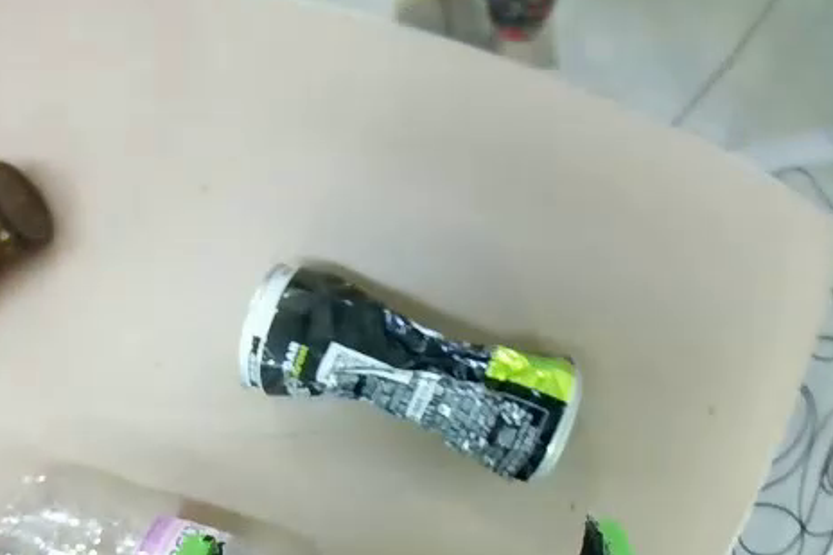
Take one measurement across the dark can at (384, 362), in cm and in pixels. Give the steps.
Real span ~ 13.1 cm
Edge pixels: (248, 315), (572, 428)
Span in pixels = sqrt((572 - 248)**2 + (428 - 315)**2) = 343 px
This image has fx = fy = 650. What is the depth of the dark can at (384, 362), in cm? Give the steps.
Distance = focal length * real span / span in pixels = 650 * 13.1 / 343 = 24.8 cm
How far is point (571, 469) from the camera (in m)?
0.300
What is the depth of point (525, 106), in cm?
27.4
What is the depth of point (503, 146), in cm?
27.7
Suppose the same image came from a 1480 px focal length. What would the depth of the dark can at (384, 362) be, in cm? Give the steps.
Distance = focal length * real span / span in pixels = 1480 * 13.1 / 343 = 56.5 cm
